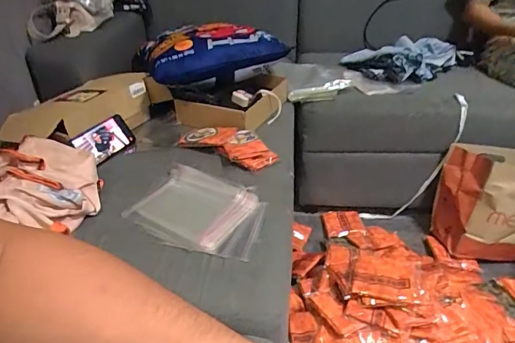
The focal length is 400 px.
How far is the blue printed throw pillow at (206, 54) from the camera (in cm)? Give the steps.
Edges: (145, 69), (282, 42)
Physical size ≈ 38.7 cm
Apparent size = √((282 − 145)² + (69 − 42)²) = 140 px
Depth = focal length × physical size ÷ apparent size = 400 × 38.7 ÷ 140 = 110.6 cm
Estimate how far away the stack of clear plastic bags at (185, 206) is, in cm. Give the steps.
Edges: (121, 214), (248, 259)
Physical size ≈ 25.1 cm
Apparent size = √((248 − 121)² + (259 − 214)²) = 135 px
Depth = focal length × physical size ÷ apparent size = 400 × 25.1 ÷ 135 = 74.4 cm
